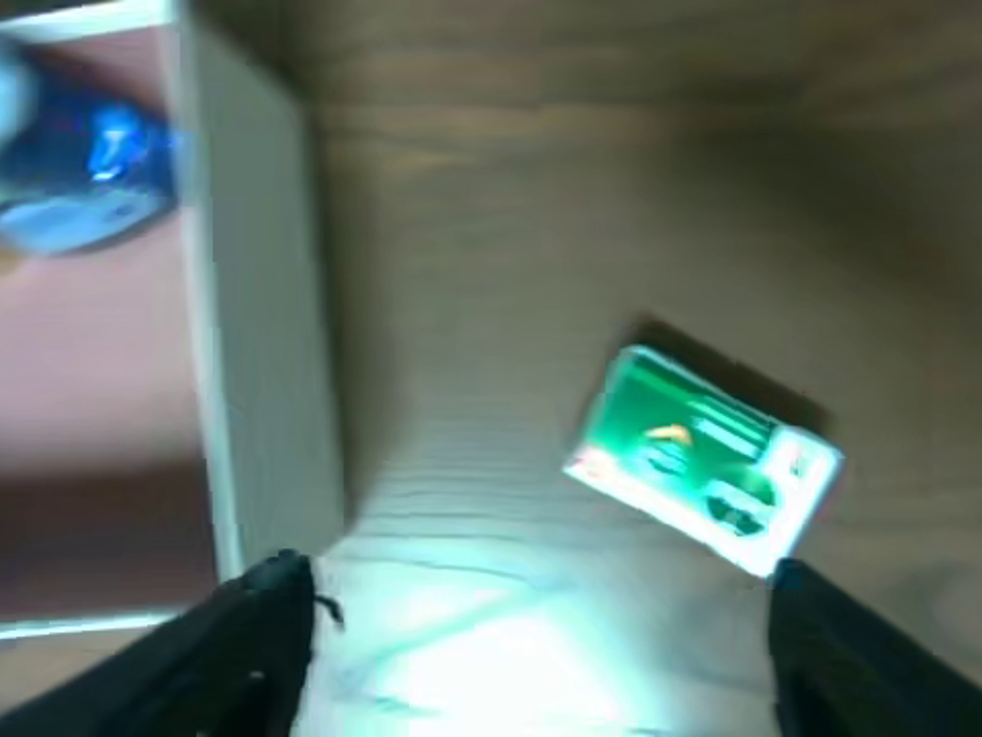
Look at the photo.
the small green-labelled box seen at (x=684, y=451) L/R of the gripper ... right
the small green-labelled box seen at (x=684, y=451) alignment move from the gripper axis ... right 5.4 centimetres, down 5.9 centimetres
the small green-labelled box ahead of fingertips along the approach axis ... 13.8 centimetres
